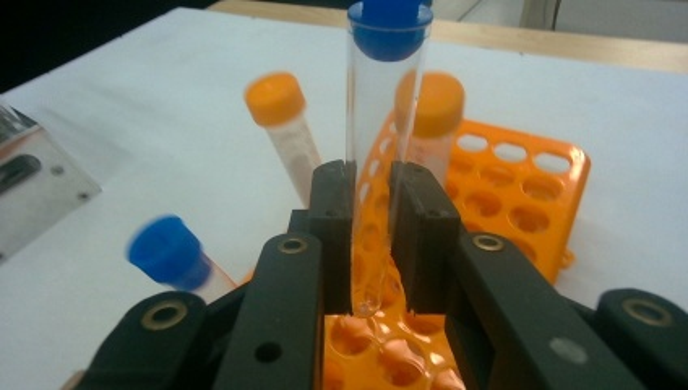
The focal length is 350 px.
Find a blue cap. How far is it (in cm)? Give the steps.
Position in the image: (166, 254)
Endpoints: (143, 228), (200, 285)
Apparent size = √((200 - 143)² + (285 - 228)²) = 81 px
Actual size ≈ 2.2 cm
Depth = focal length · actual size / apparent size = 350 · 2.2 / 81 = 9.5 cm
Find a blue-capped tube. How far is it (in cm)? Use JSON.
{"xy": [388, 21], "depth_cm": 5.2}
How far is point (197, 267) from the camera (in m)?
0.098
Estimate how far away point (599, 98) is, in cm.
29.8
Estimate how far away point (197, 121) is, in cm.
37.1
